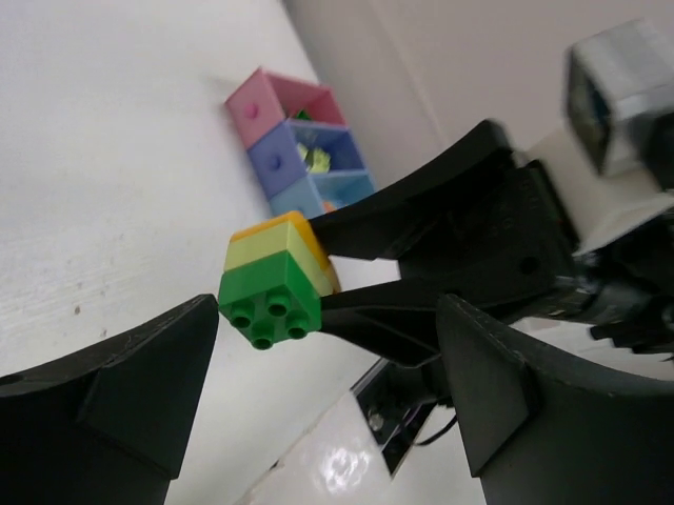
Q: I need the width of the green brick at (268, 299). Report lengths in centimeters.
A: 3.7 centimeters, roughly.
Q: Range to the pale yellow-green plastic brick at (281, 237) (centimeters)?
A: Close to 17.4 centimeters.
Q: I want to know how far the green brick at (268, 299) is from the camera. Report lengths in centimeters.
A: Maybe 15.6 centimeters.
